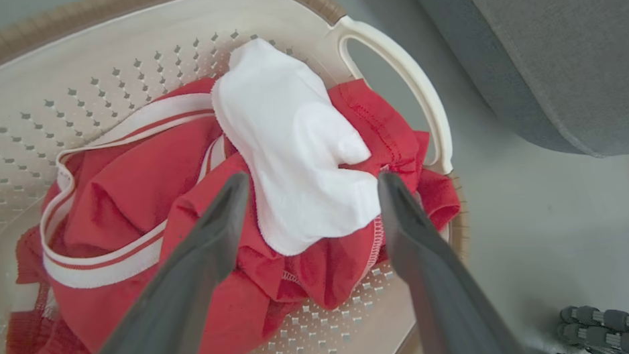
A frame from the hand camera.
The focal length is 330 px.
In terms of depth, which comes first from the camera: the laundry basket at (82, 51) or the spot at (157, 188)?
The laundry basket at (82, 51)
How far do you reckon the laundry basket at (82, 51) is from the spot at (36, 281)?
16.7 cm
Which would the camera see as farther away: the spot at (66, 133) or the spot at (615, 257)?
The spot at (615, 257)
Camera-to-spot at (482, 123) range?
41.3 cm
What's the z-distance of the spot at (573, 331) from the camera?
35.5 cm
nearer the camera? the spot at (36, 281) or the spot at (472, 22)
The spot at (36, 281)
